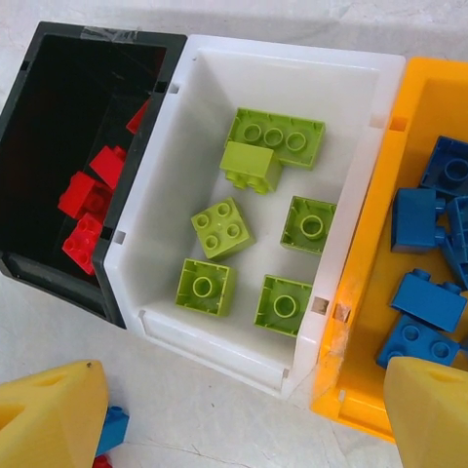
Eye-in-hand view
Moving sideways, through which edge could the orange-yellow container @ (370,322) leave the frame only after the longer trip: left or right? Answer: left
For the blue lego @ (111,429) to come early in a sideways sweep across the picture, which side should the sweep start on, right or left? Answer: left
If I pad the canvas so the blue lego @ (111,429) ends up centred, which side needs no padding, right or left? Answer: right
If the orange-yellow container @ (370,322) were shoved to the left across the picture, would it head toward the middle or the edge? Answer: the middle
